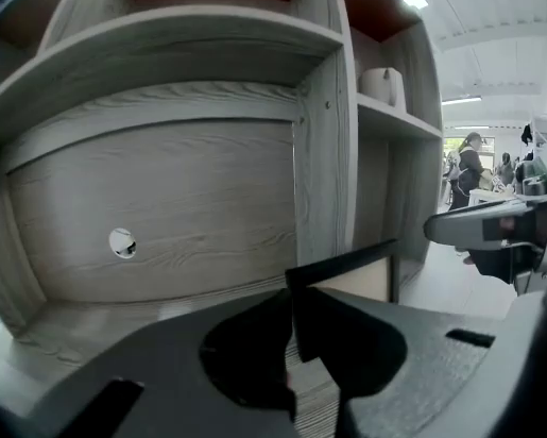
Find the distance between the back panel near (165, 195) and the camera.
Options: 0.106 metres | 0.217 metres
0.217 metres
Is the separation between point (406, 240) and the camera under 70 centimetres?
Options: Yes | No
Yes
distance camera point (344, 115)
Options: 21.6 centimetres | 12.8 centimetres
12.8 centimetres
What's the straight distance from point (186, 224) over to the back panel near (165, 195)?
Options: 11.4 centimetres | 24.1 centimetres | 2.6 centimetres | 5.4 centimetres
5.4 centimetres
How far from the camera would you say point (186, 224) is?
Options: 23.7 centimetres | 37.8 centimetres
23.7 centimetres
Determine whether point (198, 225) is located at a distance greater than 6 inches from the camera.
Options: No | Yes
Yes
